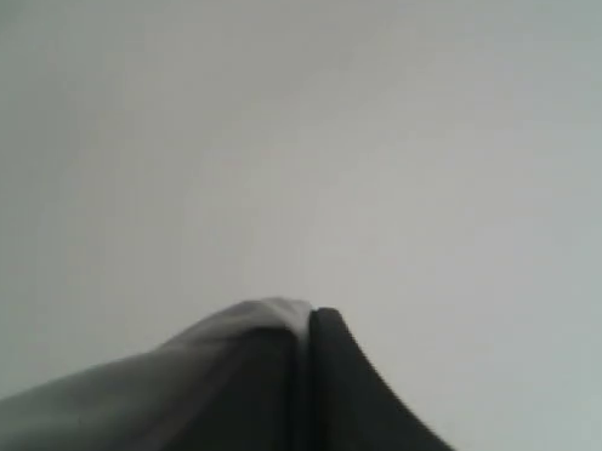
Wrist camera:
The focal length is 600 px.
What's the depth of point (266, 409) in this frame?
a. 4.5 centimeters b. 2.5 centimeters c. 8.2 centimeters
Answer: c
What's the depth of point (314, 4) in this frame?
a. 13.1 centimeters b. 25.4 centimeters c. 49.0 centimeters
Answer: c
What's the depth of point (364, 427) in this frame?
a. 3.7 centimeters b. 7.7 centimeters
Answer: b
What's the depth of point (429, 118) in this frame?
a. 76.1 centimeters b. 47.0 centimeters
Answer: b
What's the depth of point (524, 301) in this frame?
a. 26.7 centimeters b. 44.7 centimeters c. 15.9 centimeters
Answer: b
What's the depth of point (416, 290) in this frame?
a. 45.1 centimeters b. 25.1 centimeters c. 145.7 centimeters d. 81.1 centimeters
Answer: a
